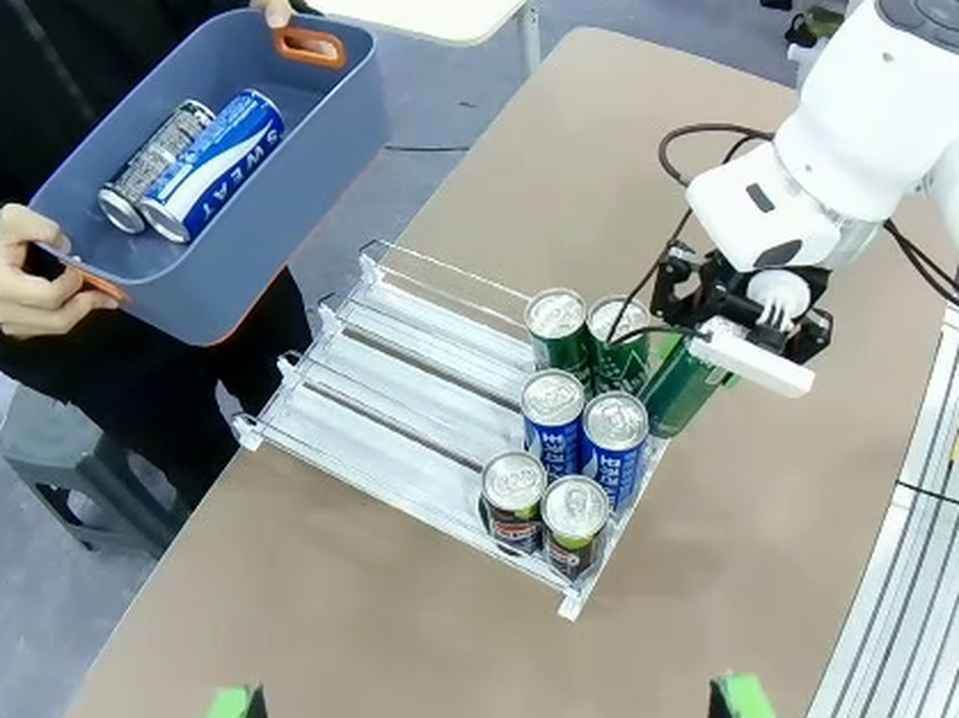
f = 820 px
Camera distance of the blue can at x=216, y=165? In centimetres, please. 60.2 centimetres
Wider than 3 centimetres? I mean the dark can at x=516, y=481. yes
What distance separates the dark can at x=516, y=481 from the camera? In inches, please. 25.1 inches
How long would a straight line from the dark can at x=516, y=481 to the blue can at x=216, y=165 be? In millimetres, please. 345 millimetres
